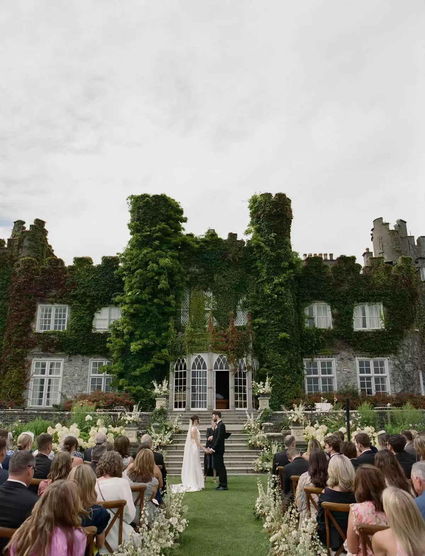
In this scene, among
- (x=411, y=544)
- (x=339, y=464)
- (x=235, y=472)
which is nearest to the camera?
(x=411, y=544)

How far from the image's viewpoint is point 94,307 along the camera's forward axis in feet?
80.0

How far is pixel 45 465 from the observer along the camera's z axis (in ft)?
20.9

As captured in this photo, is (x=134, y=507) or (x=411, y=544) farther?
(x=134, y=507)

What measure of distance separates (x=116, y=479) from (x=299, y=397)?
17.6m

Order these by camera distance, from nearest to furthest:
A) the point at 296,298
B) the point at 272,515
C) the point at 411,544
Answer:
the point at 411,544 → the point at 272,515 → the point at 296,298

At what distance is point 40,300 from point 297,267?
13.5 m

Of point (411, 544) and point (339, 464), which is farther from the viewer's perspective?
point (339, 464)

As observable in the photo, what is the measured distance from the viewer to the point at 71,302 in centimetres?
2445

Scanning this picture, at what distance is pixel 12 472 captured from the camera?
4.50 metres

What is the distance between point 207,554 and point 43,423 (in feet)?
34.8

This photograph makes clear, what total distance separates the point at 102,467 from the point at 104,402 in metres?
15.3

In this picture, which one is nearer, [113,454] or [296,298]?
[113,454]

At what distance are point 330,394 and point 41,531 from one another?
20192 millimetres

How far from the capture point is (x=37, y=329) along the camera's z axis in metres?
24.2

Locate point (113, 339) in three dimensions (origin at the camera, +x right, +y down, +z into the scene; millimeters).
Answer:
(-4780, 2984, 22625)

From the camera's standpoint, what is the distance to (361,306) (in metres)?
24.7

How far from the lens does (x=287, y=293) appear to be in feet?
76.5

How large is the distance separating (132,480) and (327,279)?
1996 centimetres

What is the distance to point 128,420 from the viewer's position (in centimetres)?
1717

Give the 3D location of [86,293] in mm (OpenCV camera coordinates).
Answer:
(-6554, 784, 24391)

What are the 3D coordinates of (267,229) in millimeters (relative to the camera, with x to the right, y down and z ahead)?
(2885, -2533, 24547)

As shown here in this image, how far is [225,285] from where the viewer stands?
2416 cm
